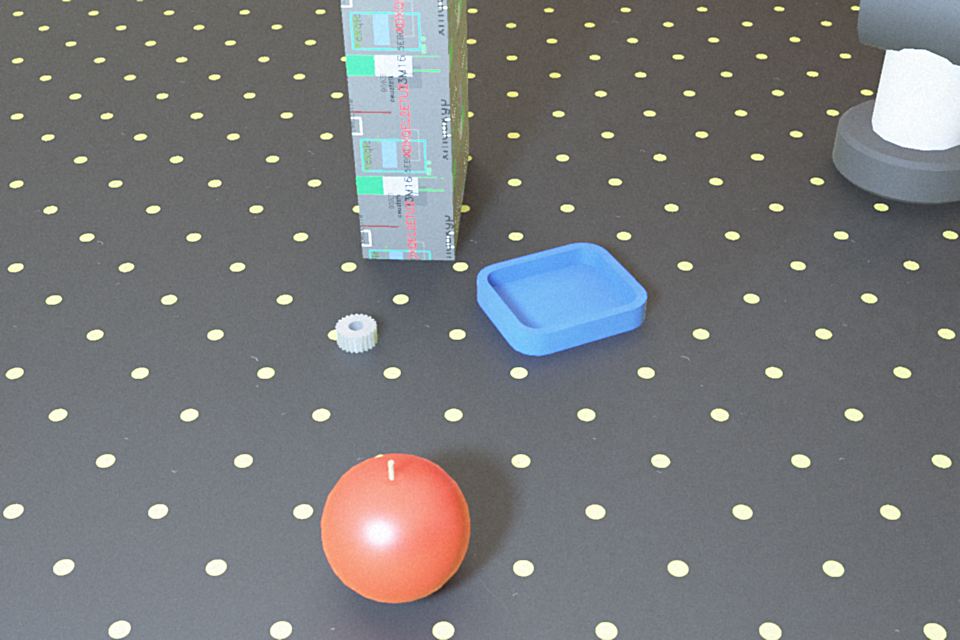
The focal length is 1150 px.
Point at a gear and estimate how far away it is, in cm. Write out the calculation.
Location: (356, 333)
Edges: (336, 333), (376, 333)
Size in the image = 376 - 336 = 40 px
Real size ≈ 2.5 cm
Depth = focal length * real size / size in the image = 1150 * 2.5 / 40 = 71.9 cm
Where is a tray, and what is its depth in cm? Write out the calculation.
Location: (560, 298)
Edges: (489, 317), (634, 279)
Size in the image = sqrt((634 - 489)^2 + (317 - 279)^2) = 150 px
Real size ≈ 10.1 cm
Depth = focal length * real size / size in the image = 1150 * 10.1 / 150 = 77.4 cm
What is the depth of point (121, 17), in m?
1.188
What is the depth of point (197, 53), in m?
1.113
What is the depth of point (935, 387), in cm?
70.0
